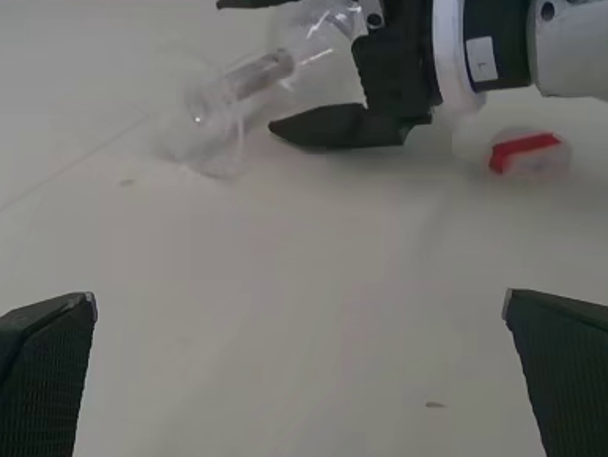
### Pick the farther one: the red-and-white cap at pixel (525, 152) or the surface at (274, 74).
the surface at (274, 74)

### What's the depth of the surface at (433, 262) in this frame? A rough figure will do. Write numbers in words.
two hundred seventy-eight millimetres

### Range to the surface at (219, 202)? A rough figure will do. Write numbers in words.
three hundred seventeen millimetres

